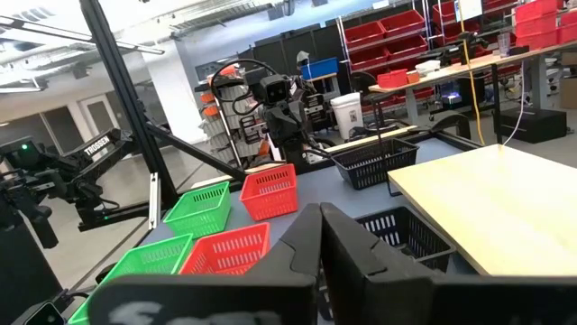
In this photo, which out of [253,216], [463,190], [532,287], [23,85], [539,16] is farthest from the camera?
[23,85]

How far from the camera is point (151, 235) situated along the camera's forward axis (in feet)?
2.080

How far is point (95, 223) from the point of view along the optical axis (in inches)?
31.22

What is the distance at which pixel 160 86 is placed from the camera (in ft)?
13.223

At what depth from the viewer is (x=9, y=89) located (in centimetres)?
334.1

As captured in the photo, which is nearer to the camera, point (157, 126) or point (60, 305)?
point (60, 305)

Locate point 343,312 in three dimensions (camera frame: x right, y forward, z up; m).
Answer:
(0.013, 0.075, -0.039)

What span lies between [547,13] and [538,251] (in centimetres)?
257.0

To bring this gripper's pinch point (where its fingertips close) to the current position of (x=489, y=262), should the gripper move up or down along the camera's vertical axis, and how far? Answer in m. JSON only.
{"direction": "down", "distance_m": 0.069}

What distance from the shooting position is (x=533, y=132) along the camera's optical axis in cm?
233.8

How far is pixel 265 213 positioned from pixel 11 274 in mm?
1591

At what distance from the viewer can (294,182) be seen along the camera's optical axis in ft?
1.925

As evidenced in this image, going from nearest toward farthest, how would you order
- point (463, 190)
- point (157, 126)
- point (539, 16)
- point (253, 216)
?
point (463, 190)
point (253, 216)
point (157, 126)
point (539, 16)

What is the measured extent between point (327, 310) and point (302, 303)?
29.9 centimetres

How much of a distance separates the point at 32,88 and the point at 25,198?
388.2cm

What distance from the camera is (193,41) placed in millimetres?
4001

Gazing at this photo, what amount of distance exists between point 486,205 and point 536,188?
6.3cm

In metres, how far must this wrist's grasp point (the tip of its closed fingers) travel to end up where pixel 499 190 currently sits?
0.352

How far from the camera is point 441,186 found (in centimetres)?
41.2

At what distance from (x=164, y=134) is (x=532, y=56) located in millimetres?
2501

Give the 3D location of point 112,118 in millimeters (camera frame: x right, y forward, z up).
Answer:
(-2179, 3539, 527)

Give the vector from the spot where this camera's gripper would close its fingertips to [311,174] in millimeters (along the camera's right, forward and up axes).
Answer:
(42, 656, -14)

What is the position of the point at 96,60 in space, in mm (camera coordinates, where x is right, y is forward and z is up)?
(-2273, 3393, 1181)

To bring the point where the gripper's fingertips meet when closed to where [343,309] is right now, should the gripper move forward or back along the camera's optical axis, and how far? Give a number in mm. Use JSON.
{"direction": "back", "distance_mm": 34}

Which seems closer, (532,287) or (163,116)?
(532,287)

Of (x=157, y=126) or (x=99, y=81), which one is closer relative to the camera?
(x=157, y=126)

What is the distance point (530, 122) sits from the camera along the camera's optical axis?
7.667 ft
